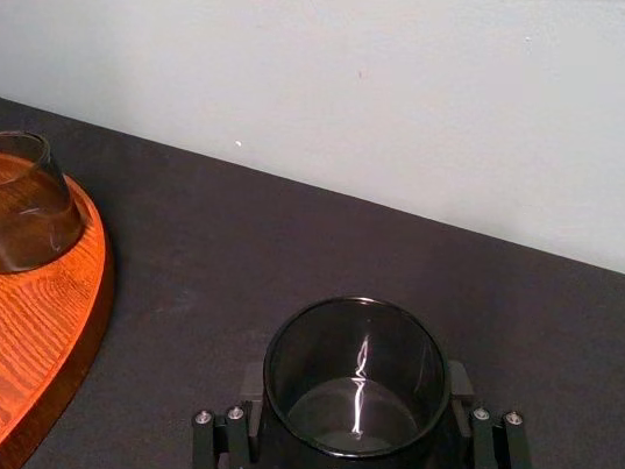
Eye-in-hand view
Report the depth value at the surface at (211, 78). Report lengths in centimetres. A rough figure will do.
35cm

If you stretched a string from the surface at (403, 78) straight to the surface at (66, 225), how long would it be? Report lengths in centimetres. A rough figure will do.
23cm

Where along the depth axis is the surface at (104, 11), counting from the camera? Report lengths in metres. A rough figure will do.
0.36m

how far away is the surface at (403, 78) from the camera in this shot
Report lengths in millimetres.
283mm

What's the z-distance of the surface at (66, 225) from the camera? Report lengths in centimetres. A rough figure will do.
30cm

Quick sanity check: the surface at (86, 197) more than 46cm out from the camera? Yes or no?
no

